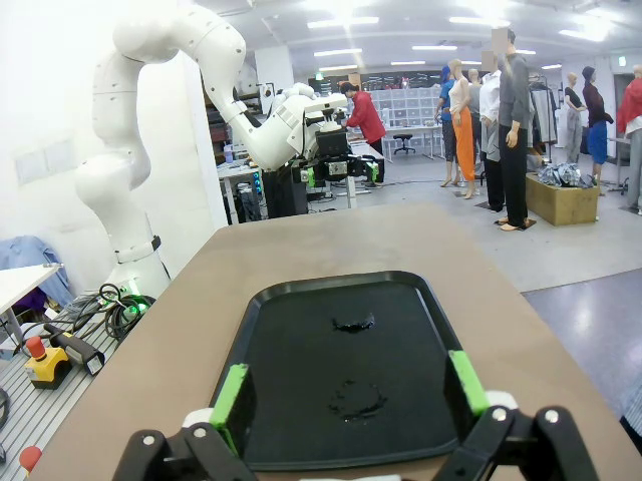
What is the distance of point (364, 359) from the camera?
1.235ft

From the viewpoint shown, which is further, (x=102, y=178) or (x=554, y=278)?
(x=554, y=278)

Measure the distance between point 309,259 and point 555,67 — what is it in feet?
23.851

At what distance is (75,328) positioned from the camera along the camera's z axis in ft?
2.414

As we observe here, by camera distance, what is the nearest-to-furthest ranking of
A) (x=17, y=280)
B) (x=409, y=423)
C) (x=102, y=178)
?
(x=409, y=423) < (x=102, y=178) < (x=17, y=280)

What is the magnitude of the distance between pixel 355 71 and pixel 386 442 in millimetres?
5958

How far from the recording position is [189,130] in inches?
67.44

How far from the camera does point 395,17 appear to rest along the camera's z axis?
14.453ft

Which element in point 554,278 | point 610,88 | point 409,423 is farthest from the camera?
point 610,88

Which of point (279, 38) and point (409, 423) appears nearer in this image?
point (409, 423)

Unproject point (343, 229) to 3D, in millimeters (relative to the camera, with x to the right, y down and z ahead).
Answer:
(64, -49, 804)

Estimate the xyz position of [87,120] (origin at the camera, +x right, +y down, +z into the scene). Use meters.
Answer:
(-1.310, -0.761, 1.738)

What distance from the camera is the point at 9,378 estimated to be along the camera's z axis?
1.930ft

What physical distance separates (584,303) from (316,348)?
2172mm

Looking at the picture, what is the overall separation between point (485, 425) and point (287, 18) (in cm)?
532.0

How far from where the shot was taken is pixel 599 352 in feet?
4.604

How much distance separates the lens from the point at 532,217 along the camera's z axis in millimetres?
3236

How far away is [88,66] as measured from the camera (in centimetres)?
161.5

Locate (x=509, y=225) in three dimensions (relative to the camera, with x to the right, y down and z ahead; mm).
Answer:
(1791, -242, 3041)

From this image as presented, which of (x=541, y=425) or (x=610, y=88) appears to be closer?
(x=541, y=425)

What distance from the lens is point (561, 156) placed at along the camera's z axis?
4856 millimetres

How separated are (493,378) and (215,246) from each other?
27.39 inches

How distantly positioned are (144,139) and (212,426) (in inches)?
75.96
